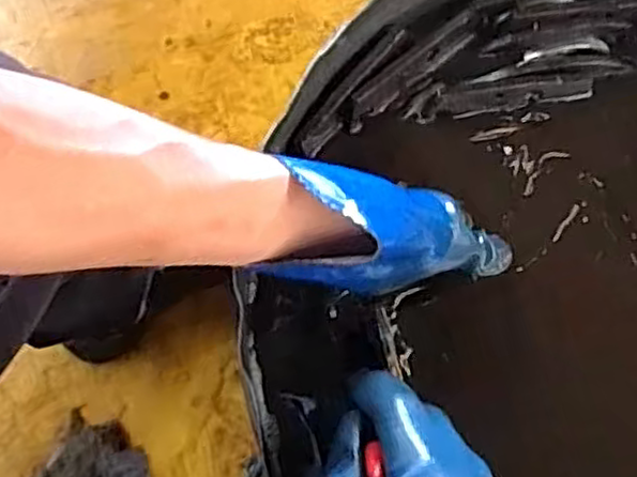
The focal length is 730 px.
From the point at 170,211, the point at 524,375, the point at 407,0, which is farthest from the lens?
the point at 407,0

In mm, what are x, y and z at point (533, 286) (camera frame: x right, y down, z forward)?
(162, 36, 533)

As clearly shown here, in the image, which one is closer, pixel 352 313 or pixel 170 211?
pixel 170 211

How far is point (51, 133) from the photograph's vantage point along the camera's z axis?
356 mm

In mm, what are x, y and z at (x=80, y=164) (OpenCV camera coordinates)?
(-109, -36, 360)

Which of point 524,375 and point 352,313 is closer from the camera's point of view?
point 524,375

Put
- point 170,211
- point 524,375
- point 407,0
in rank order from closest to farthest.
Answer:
point 170,211
point 524,375
point 407,0

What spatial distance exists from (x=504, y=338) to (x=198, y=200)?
25.4 cm

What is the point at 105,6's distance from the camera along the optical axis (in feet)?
3.458

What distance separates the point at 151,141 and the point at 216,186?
4.1 centimetres

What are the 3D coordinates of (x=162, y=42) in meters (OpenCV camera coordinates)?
(-0.209, -0.270, 1.015)

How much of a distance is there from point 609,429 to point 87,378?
0.619 m

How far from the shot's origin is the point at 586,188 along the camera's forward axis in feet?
1.797

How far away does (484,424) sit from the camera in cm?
50.8

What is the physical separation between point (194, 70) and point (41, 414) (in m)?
0.457

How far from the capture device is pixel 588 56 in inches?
22.50

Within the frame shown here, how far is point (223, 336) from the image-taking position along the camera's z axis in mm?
900

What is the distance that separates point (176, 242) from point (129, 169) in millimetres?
51

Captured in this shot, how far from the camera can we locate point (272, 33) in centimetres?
102.4

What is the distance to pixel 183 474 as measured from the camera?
859mm

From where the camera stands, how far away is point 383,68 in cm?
56.5

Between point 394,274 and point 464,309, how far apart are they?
0.090 m
